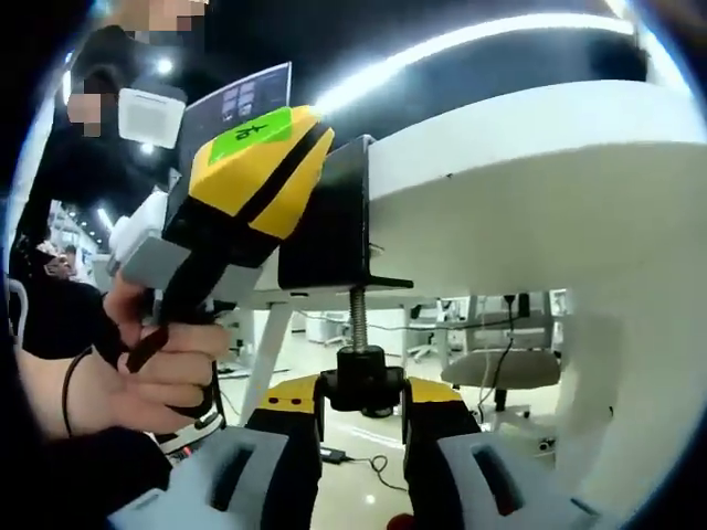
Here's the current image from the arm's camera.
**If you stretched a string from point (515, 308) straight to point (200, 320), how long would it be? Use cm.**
It comes to 63.4 cm.

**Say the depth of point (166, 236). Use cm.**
6.0 cm or so.

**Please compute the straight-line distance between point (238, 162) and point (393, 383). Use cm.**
Somewhere around 10.1 cm.

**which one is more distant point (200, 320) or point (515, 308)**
Point (515, 308) is deeper.

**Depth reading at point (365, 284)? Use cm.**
About 7.6 cm.

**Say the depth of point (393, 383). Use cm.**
8.9 cm, roughly.

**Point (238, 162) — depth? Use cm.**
Maybe 6.0 cm.

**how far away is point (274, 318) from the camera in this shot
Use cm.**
I'd say 54.1 cm.

